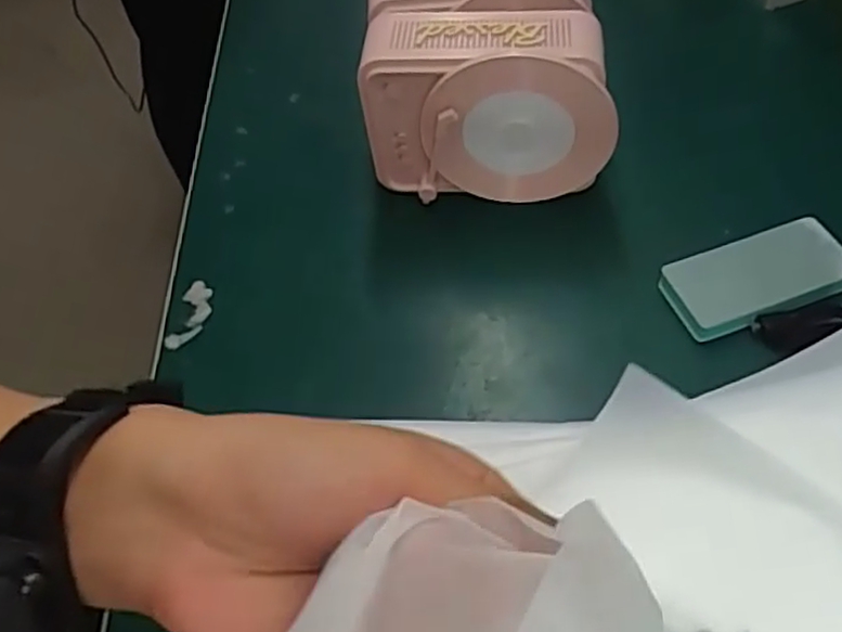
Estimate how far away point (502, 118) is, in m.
0.401
